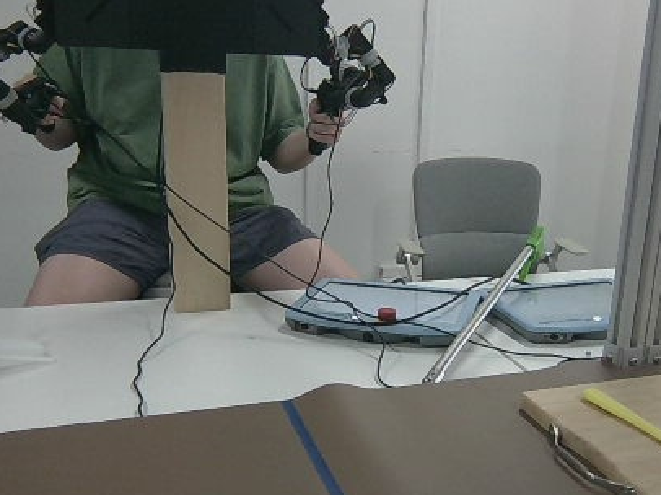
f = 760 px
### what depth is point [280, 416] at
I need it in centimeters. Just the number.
69.8

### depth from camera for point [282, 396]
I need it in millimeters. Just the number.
980

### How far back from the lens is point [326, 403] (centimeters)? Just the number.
72.3

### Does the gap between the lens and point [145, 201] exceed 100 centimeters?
yes

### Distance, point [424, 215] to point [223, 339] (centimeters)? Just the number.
138.8

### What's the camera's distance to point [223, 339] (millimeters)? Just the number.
1183

